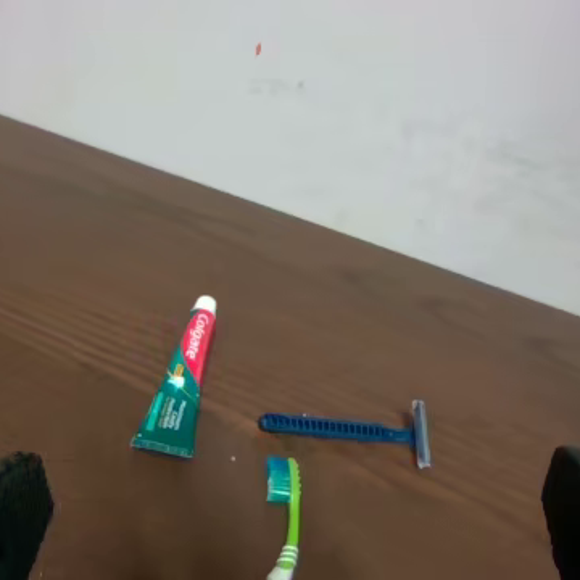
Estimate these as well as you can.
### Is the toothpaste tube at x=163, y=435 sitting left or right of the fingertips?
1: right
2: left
2: left

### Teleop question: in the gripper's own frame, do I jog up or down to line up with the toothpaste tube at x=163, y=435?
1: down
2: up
1: down

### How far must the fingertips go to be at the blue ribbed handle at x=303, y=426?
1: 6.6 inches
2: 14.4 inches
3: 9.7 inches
3: 9.7 inches

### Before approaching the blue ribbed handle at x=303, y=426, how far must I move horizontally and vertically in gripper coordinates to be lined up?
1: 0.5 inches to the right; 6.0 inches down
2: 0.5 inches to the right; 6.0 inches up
1: 0.5 inches to the right; 6.0 inches down

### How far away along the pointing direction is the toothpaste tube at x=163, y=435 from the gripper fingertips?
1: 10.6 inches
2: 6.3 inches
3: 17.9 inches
2: 6.3 inches

